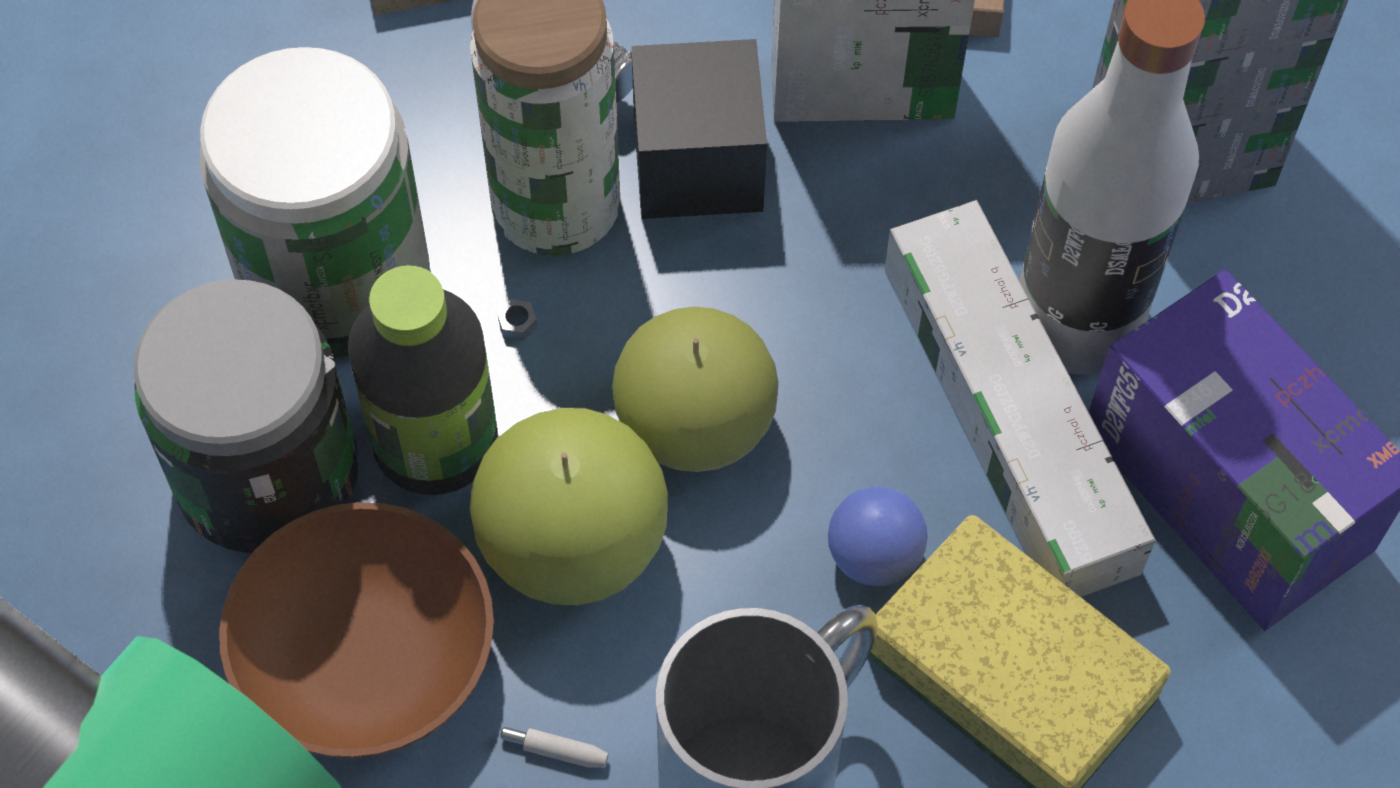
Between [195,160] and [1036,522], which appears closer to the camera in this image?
[1036,522]

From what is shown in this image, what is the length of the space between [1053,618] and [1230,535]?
0.084 m

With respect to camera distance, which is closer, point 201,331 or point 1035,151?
point 201,331

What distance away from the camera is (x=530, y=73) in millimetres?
1011

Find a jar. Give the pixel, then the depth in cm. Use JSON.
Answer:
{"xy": [548, 120], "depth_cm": 103.7}

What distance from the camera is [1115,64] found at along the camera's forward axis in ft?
3.106

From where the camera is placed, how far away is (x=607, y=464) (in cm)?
100.8

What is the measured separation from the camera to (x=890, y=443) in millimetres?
1097

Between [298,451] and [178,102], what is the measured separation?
0.851ft

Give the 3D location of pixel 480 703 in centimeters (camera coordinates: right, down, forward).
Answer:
(-9.3, 13.1, 103.8)

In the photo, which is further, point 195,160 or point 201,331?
point 195,160

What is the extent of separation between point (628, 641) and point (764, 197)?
0.234 meters

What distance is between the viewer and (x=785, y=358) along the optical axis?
3.664ft

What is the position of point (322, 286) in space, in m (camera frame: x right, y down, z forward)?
(-0.163, -0.046, 1.054)

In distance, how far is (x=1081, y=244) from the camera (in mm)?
1021

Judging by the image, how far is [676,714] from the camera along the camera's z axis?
3.224ft

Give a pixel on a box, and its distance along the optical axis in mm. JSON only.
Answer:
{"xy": [1017, 401], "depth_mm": 1065}

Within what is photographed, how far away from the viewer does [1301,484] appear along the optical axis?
100.1 centimetres

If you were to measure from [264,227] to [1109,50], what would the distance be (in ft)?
1.315
